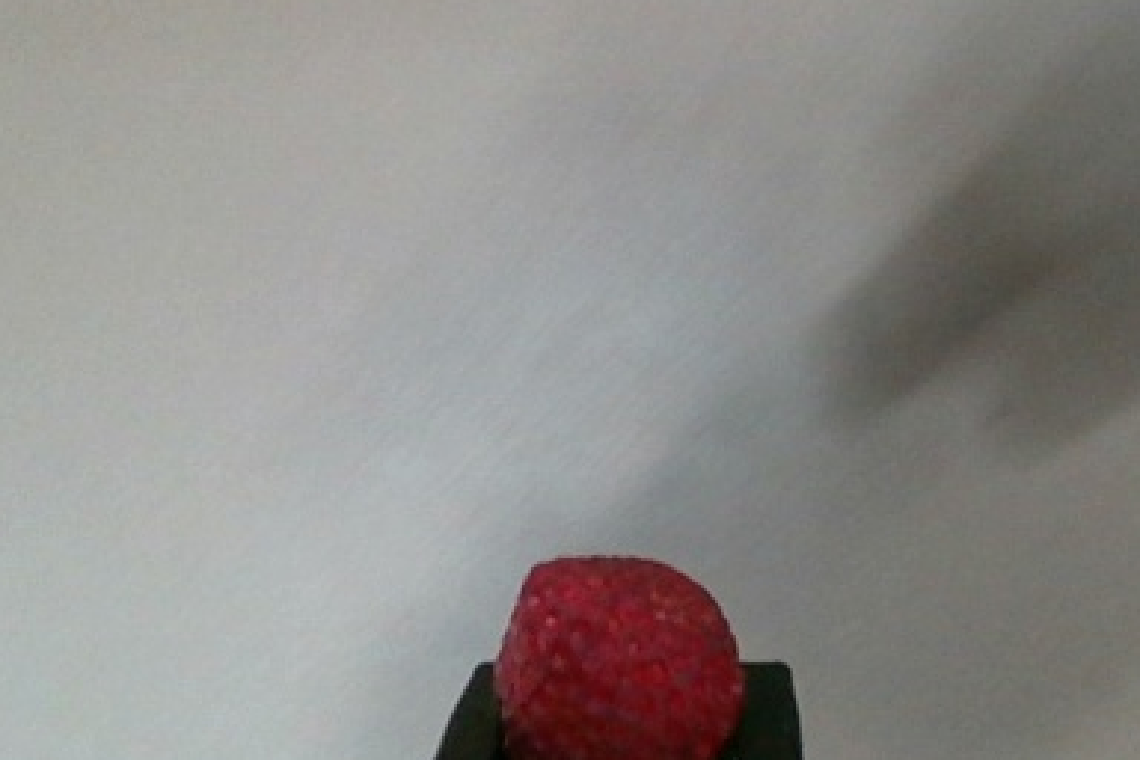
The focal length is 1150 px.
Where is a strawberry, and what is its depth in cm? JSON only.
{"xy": [618, 663], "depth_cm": 13.8}
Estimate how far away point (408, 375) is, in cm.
22.8
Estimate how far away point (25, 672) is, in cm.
29.4
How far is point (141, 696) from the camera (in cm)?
28.3
